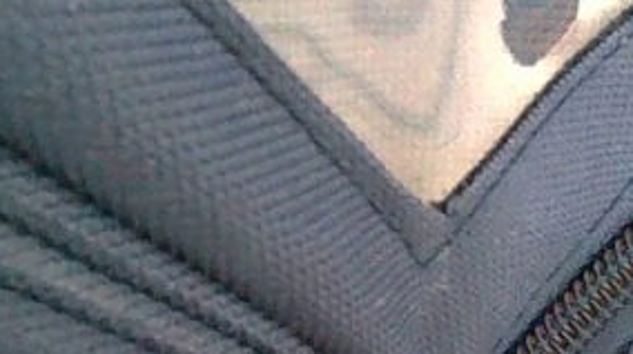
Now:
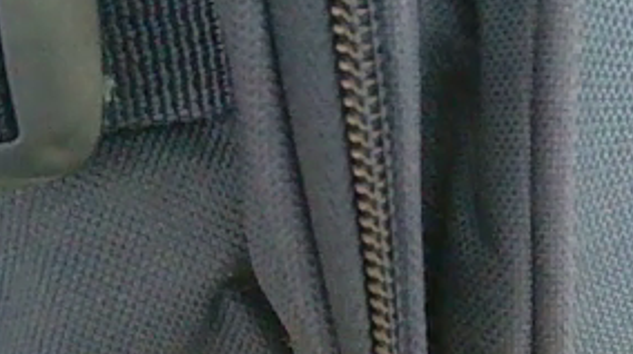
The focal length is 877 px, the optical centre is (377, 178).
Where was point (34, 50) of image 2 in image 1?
out of view
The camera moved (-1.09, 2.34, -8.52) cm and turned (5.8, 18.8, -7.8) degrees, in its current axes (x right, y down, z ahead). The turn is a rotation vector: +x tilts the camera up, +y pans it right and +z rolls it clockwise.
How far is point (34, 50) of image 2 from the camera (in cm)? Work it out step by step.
Same point in image 1: out of view, so can't triangulate
Depth by eye ≈ 9.3 cm
